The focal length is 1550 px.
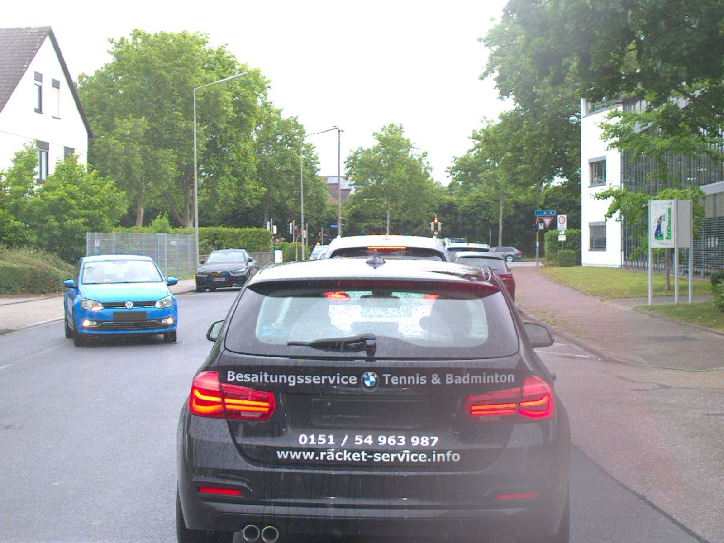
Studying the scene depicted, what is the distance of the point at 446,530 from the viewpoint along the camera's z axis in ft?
20.3

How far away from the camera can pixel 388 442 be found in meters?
6.31

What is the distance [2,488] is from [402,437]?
14.3ft

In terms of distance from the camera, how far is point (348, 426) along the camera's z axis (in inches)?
246

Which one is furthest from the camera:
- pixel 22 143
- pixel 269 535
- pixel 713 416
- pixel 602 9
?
pixel 22 143

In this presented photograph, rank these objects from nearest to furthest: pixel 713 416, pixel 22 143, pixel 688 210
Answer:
pixel 713 416 → pixel 688 210 → pixel 22 143

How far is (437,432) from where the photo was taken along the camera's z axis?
6266 mm

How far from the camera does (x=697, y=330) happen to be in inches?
1100

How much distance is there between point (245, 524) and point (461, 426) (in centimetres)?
95

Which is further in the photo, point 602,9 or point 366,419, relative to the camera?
point 602,9

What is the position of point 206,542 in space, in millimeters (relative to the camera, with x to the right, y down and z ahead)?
(-626, 1083, 6233)

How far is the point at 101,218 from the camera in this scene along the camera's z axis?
52.7m

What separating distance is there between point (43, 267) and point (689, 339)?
24.3m

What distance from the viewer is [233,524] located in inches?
244

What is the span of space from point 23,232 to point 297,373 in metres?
46.4

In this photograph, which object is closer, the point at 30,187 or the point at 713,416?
the point at 713,416

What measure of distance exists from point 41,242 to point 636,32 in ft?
87.7

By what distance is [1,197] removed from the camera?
53.4 metres

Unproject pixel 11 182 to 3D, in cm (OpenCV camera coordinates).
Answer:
(-1174, -296, 5177)

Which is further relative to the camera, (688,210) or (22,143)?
(22,143)

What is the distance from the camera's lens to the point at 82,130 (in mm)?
65327

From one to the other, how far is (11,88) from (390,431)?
2099 inches

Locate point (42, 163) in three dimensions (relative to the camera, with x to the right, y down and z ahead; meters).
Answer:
(-11.03, -3.70, 53.38)
